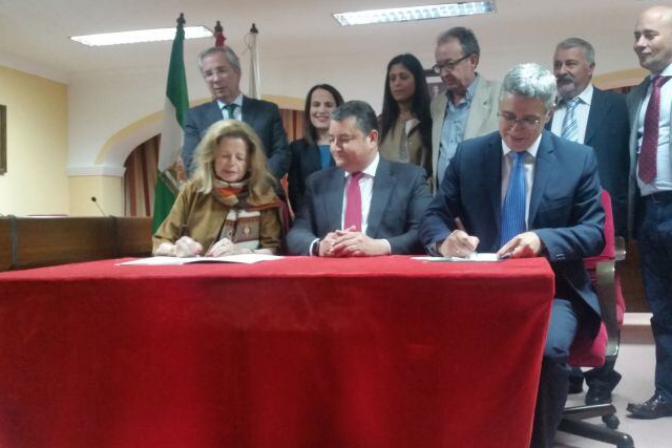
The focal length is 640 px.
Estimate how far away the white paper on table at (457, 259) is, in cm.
168.8
